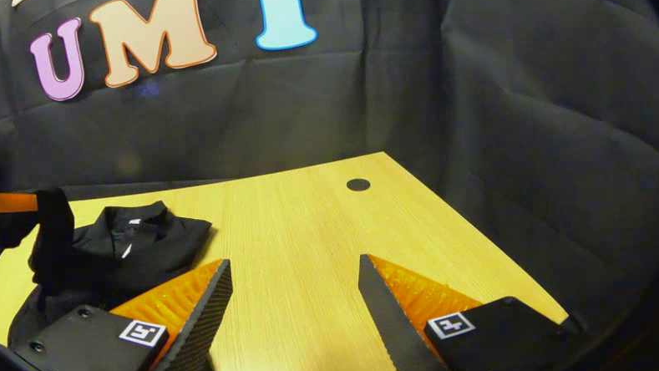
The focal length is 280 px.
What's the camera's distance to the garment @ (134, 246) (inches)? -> ~16 in.
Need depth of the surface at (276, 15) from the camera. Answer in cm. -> ~58 cm.
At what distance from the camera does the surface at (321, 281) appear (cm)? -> ~37 cm.
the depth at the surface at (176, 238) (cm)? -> ~44 cm.
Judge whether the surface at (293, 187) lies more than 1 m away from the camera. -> No.
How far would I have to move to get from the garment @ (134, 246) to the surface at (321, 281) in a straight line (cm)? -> ~36 cm.
